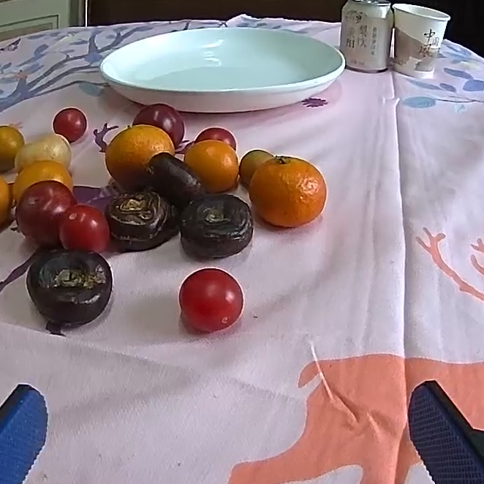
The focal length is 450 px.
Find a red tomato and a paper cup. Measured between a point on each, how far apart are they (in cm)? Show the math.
Red tomato: at (209, 295), depth ≈ 20.1 cm
Paper cup: at (420, 28), depth ≈ 44.0 cm
Gap across the image ≈ 36.7 cm
Depth gap = 44.0 − 20.1 = 23.9 cm
Straight-line distance = √(gap across the image² + depth gap²) = √(36.7² + 23.9²) = 43.8 cm
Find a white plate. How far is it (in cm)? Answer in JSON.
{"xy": [225, 67], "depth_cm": 48.5}
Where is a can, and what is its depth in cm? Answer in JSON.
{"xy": [367, 17], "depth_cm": 45.5}
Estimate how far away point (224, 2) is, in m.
1.15
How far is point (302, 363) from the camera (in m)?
0.19
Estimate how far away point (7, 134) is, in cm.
31.9
